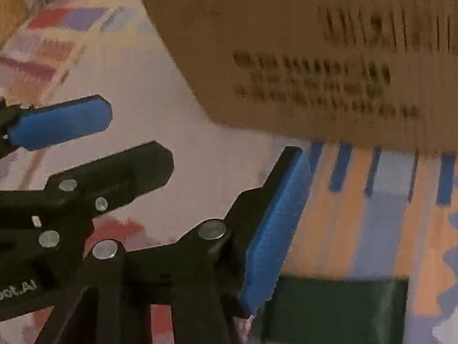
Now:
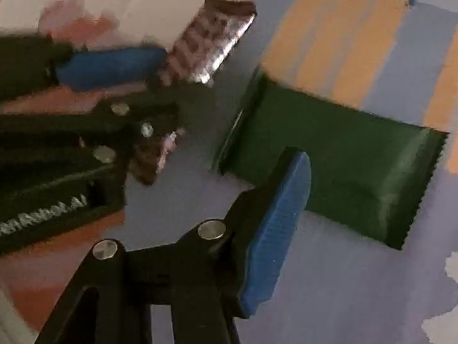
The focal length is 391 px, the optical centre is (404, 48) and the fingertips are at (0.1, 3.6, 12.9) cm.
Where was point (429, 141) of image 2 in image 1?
[398, 287]
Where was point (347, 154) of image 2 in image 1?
[344, 312]
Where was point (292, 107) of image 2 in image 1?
[298, 288]
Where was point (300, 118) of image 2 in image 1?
[305, 294]
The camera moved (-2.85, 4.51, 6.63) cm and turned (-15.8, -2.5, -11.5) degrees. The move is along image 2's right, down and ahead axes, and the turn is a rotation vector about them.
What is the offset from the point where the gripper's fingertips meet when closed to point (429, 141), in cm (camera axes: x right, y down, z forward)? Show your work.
Same point in image 1: (398, 287)
Lens distortion: too large to triangulate
Depth by eye ≈ 15.9 cm
Right of the camera = (x - centre x) * depth / focal length = (429 - 404) * 15.9 / 391 = 1.0 cm
Down from the camera = (y - centre y) * depth / focal length = (141 - 48) * 15.9 / 391 = 3.8 cm
Offset = (right, down, depth) - fingertips = (1.0, 3.8, 15.9) - (0.1, 3.6, 12.9) = (0.9, 0.2, 3.0) cm
Is that point where the fingertips would close? no
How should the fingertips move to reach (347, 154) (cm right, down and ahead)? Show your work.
Same point in image 1: (344, 312)
Lens distortion: too large to triangulate
Depth by eye ≈ 15.5 cm
Right of the camera = (x - centre x) * depth / focal length = (347 - 404) * 15.5 / 391 = -2.3 cm
Down from the camera = (y - centre y) * depth / focal length = (154 - 48) * 15.5 / 391 = 4.2 cm
Offset = (right, down, depth) - fingertips = (-2.3, 4.2, 15.5) - (0.1, 3.6, 12.9) = (-2.4, 0.6, 2.6) cm
Is that point where the fingertips would close? no
